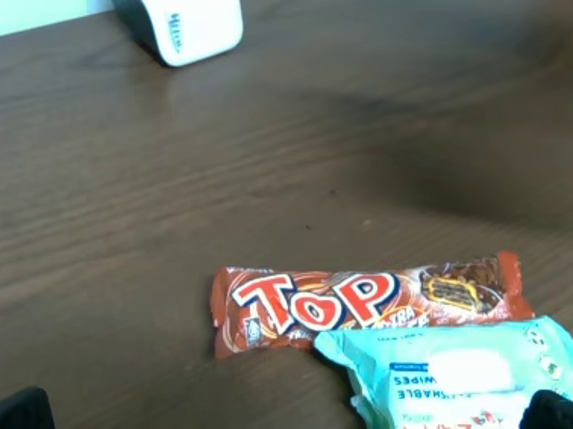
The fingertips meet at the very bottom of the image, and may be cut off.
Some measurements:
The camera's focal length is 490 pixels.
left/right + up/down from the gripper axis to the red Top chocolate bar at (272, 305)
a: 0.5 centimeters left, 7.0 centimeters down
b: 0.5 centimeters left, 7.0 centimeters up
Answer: a
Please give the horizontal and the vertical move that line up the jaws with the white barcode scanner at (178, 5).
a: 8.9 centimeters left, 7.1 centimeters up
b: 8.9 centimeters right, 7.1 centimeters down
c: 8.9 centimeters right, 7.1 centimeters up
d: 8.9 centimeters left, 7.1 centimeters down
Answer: a
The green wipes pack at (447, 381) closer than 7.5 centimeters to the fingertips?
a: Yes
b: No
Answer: b
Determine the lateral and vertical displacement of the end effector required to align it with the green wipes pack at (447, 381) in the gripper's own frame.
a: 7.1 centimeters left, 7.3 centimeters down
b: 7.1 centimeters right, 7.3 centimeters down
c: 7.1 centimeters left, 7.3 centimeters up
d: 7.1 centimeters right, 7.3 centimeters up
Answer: b
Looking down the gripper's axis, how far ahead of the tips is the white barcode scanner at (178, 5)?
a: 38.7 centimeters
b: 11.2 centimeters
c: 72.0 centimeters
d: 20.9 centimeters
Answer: a
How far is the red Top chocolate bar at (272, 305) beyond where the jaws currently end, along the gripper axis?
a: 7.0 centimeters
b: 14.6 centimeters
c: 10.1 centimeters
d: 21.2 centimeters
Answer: b
